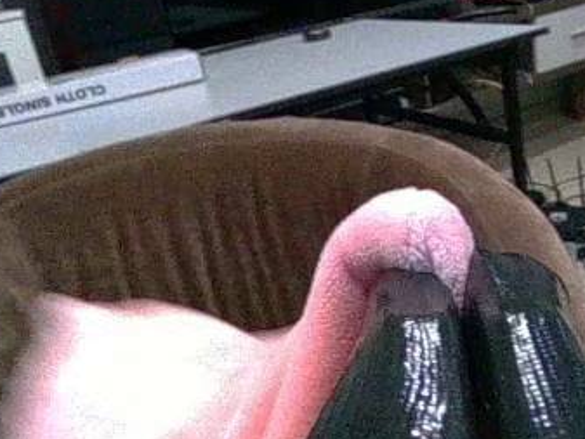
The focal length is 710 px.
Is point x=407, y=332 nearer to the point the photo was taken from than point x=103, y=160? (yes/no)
yes
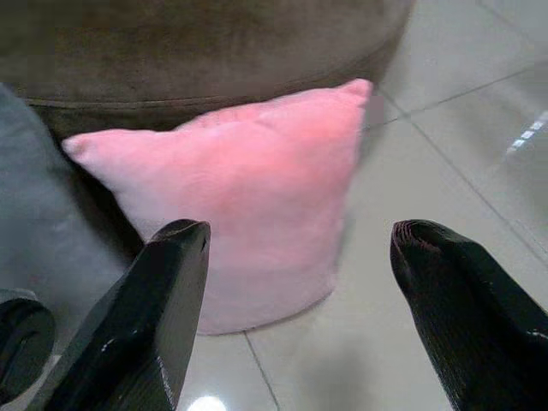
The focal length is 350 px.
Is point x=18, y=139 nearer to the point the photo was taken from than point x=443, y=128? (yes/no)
yes
